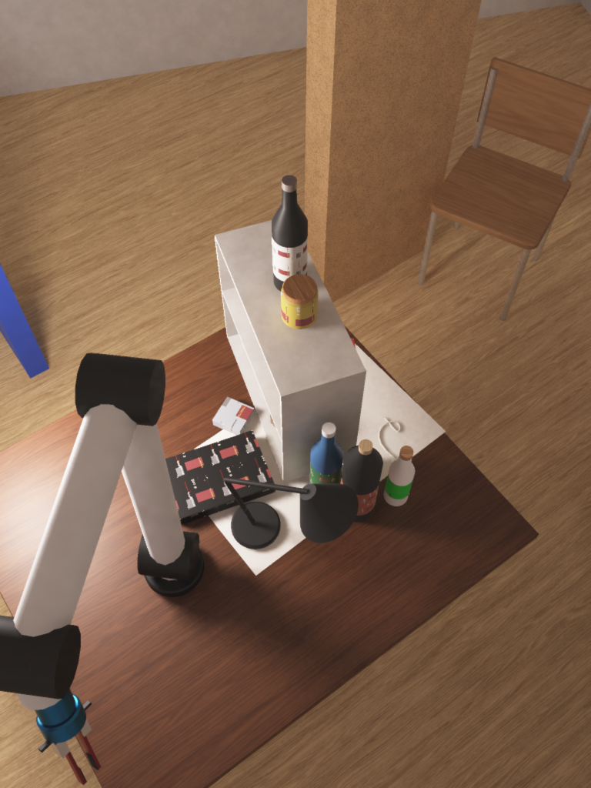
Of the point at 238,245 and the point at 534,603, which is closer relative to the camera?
the point at 238,245

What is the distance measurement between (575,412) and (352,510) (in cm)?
170.0

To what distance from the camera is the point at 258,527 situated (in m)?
1.895

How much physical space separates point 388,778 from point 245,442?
3.858 feet

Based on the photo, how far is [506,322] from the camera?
3292 mm

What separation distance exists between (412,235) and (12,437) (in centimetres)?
181.8

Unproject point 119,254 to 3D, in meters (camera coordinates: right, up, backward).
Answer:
(-0.779, 0.619, -3.495)

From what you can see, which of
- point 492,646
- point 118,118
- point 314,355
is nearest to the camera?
point 314,355

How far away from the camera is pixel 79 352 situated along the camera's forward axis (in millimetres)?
3212

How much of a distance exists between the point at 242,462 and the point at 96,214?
2.085 metres

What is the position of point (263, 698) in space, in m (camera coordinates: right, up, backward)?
(-0.069, -0.658, -1.706)

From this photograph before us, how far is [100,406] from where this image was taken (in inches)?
48.22

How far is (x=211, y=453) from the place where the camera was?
198.3 cm

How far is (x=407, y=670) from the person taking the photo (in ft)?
8.351

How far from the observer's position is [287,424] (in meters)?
1.739

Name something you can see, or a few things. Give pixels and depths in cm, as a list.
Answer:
- box (233, 416): 204.9 cm

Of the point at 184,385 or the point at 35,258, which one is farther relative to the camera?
the point at 35,258

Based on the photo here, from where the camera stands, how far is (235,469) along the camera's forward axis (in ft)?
6.430
